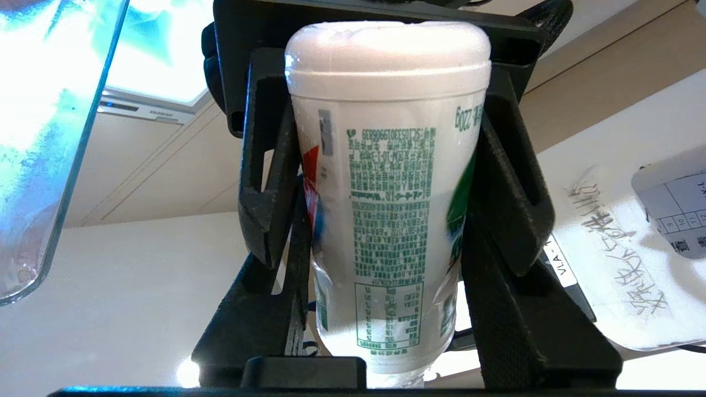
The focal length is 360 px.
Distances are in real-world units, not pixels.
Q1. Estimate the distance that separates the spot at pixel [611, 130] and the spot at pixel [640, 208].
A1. ~2.1 inches

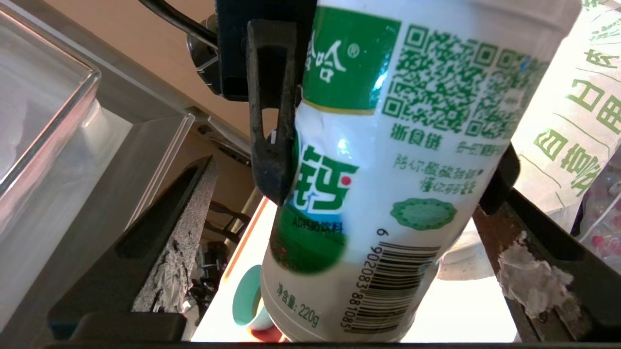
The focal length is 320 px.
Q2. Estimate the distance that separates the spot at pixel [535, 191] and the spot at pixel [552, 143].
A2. ~1.7 inches

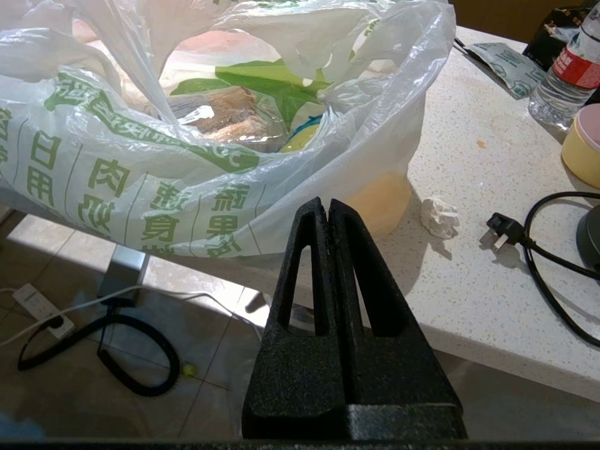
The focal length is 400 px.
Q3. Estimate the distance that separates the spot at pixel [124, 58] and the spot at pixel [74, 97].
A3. ~2.9 inches

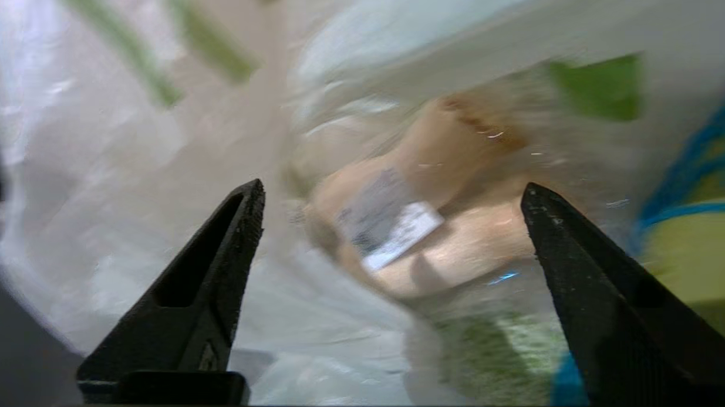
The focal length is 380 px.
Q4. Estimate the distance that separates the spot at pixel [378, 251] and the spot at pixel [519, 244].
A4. ~2.8 inches

